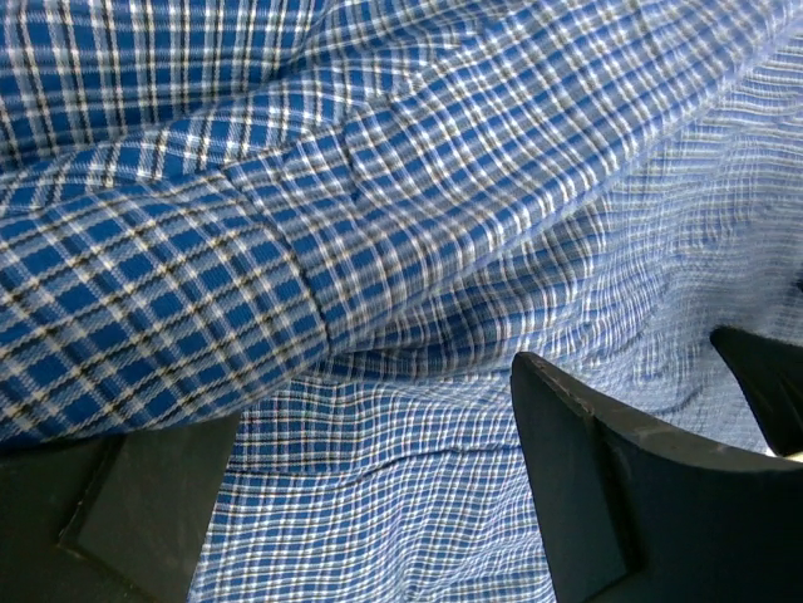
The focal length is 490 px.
the cloth at (308, 214) fingertip range ... 6.2 cm
